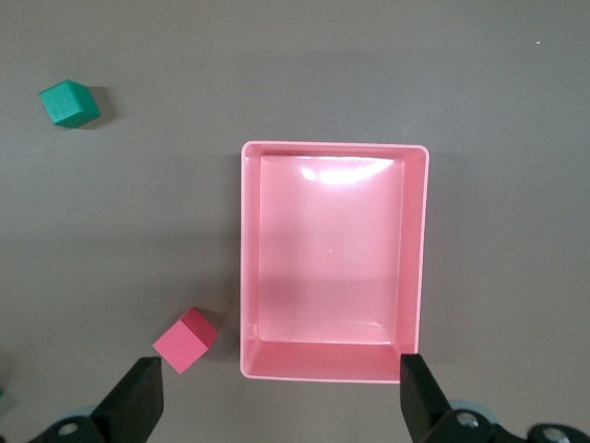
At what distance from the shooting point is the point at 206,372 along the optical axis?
2.195 feet

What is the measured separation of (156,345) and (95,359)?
0.154m

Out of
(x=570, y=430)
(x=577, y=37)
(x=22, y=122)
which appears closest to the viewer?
(x=570, y=430)

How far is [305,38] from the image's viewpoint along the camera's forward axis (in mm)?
589

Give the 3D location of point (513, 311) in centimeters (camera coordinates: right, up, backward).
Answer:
(34.4, -14.3, -62.5)

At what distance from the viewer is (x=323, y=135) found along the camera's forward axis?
607mm

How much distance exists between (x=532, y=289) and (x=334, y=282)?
1.015ft

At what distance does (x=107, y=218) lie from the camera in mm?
644

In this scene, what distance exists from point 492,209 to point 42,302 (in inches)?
28.82

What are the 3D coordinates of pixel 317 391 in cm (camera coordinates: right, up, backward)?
(3.8, -27.7, -66.2)

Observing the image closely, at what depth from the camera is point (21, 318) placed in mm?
675

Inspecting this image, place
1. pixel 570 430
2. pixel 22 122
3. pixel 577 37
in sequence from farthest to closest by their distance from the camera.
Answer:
1. pixel 22 122
2. pixel 577 37
3. pixel 570 430

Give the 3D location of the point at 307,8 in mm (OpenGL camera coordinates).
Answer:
(18, 312, -584)

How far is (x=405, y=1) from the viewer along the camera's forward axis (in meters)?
0.574

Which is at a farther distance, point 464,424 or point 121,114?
point 121,114

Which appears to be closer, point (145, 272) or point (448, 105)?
point (448, 105)

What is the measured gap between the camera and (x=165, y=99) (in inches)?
24.17

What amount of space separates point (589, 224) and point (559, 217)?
48 mm

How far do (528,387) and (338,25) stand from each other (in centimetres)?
64.0

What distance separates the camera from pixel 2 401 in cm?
69.7

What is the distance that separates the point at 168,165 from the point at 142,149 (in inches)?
1.84

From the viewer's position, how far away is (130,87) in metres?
0.615
